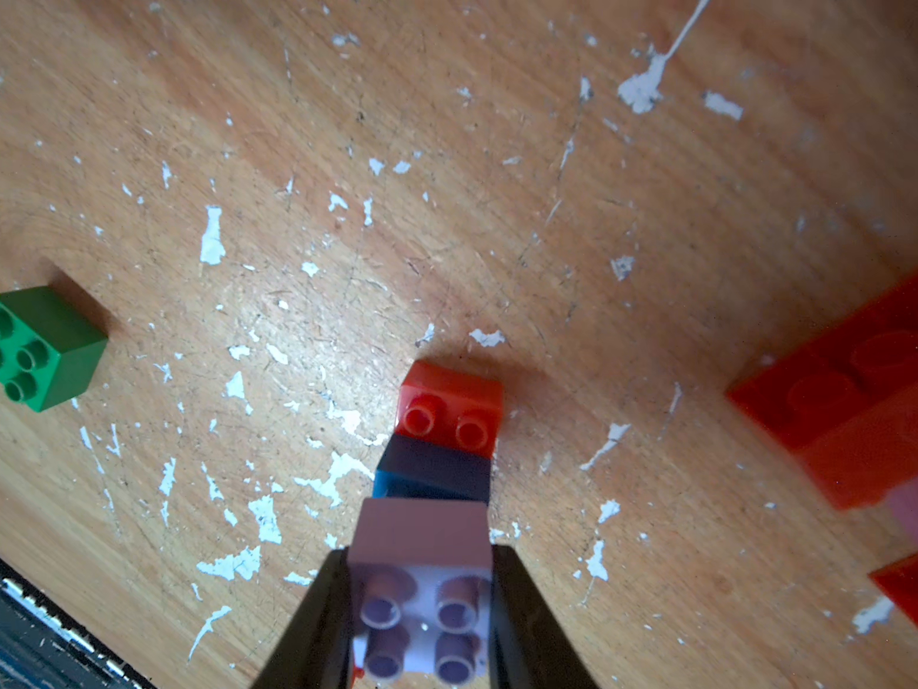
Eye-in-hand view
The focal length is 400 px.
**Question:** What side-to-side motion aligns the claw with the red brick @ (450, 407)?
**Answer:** right: 0.3 inches

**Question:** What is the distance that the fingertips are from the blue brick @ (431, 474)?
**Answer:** 0.9 inches

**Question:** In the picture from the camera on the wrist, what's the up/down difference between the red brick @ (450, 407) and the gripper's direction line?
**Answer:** up: 0.7 inches

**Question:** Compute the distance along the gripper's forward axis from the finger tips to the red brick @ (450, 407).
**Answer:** 1.5 inches

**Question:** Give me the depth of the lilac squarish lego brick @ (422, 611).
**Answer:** 3.5 inches

